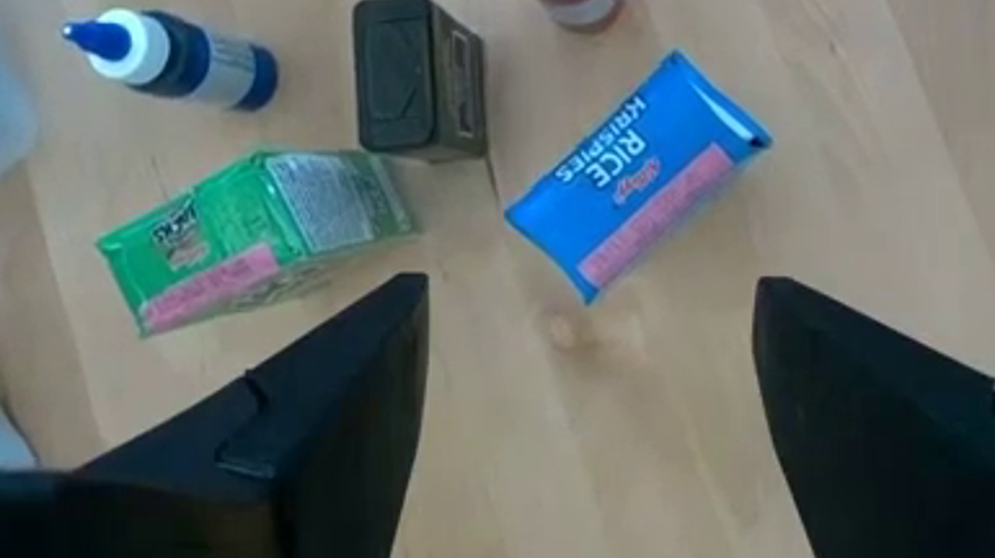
Measuring distance in pixels from the image's bottom edge, which of the blue-capped bottle at (179, 63) or the green packet at (249, 238) is closer?

the green packet

If the robot shifts sideways to the camera's right, does it go away from or toward the blue-capped bottle at (179, 63)?

away from

